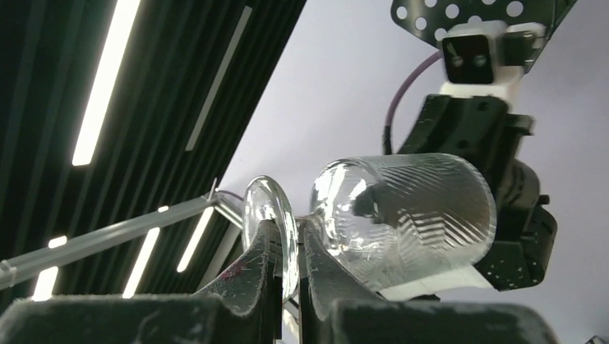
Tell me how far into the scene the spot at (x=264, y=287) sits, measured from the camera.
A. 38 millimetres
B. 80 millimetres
B
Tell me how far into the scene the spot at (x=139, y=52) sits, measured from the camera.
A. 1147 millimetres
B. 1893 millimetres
B
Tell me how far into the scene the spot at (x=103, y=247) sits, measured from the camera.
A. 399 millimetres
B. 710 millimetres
B
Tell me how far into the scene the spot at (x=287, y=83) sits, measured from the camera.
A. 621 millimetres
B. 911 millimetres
B
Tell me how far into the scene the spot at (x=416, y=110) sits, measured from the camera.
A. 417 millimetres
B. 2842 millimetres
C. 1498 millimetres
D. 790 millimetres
D
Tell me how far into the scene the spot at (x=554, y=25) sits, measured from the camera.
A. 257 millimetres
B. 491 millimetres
B
